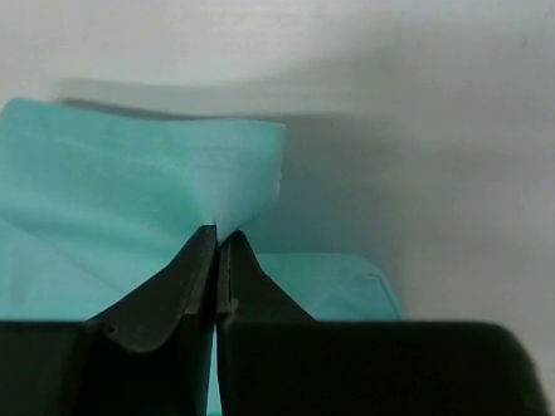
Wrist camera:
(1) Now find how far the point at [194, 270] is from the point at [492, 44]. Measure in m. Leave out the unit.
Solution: 0.16
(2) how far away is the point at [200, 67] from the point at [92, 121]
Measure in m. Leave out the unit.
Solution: 0.06
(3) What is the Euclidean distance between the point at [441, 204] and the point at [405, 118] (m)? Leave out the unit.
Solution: 0.04
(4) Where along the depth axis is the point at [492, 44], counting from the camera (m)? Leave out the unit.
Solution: 0.20
